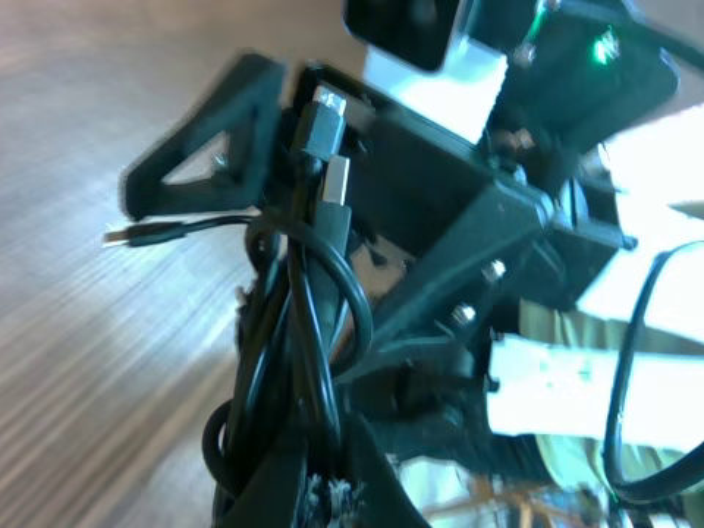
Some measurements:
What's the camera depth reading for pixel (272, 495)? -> ~6.1 centimetres
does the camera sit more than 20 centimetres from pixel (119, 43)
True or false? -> True
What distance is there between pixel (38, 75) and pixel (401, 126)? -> ~27.5 centimetres
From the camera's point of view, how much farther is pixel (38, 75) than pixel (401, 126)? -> ~14.0 centimetres
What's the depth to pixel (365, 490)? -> ~6.2 centimetres
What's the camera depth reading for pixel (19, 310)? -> ~26.3 centimetres
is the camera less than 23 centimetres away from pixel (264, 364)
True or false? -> True
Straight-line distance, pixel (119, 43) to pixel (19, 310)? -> ~22.2 centimetres
